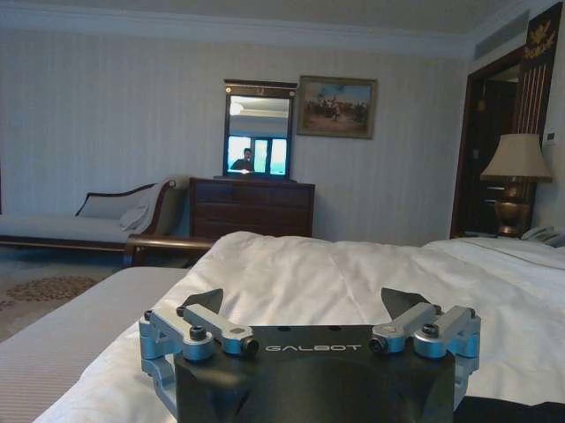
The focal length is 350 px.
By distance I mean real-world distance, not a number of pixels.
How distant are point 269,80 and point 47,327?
313.8 centimetres

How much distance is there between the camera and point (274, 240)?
1605mm

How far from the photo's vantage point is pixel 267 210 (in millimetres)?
3228

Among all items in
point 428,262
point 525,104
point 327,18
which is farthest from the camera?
point 327,18

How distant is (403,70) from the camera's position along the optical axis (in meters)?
3.61

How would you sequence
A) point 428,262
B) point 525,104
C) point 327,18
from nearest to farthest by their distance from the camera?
point 428,262
point 525,104
point 327,18

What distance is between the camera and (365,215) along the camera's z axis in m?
3.76

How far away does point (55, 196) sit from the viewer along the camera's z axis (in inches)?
143.59

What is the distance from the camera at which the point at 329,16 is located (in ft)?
10.94

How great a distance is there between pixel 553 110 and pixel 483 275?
201.4 cm

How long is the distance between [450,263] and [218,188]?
2.30 meters

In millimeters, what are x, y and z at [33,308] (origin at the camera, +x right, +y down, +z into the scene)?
(-1598, 594, 2207)

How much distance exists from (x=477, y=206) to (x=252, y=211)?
2279mm

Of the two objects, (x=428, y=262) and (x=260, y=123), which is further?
(x=260, y=123)

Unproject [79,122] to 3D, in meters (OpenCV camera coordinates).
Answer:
(-2.113, -0.975, 3.579)

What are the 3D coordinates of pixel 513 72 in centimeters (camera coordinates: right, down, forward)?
(214.9, -134.8, 324.1)

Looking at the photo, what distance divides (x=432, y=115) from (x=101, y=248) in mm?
3475

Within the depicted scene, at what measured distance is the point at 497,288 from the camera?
1.03 meters

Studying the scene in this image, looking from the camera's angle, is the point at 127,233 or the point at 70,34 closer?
the point at 127,233

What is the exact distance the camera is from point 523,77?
2.72 m

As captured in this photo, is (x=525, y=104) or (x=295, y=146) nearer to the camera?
(x=525, y=104)

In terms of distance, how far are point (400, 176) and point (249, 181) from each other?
5.425 ft

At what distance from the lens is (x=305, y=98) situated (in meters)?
3.61
